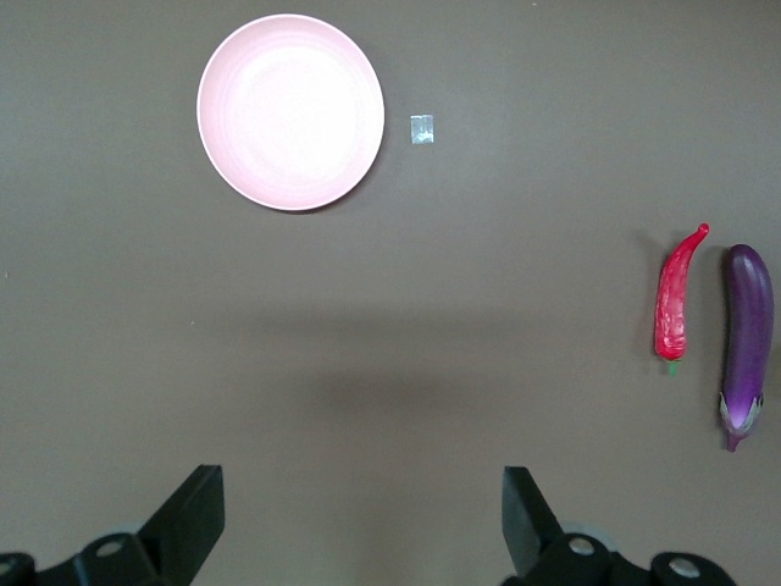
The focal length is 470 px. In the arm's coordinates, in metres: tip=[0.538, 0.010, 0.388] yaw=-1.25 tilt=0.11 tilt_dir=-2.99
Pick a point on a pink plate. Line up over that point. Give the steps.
Pink plate: pixel (291, 110)
Where the gripper would land: (391, 285)
Gap right in the image ≈ -0.105 m
Gap up in the image ≈ 0.194 m
Image right, in the arm's axes = (cos(yaw), sin(yaw)) = (cos(-1.25), sin(-1.25)) = (0.315, -0.949)
Image up, in the arm's axes = (-sin(yaw), cos(yaw)) = (0.949, 0.315)
Move = gap right × image right + gap up × image up = -0.105 × (0.315, -0.949) + 0.194 × (0.949, 0.315) = (0.151, 0.161) m
Target = tip + move = (0.538, 0.010) + (0.151, 0.161) = (0.689, 0.171) m
Distance to move = √(0.151² + 0.161²) = 0.221 m
Lined up before the move (within 0.02 m)? 0.221 ≥ 0.02, so no
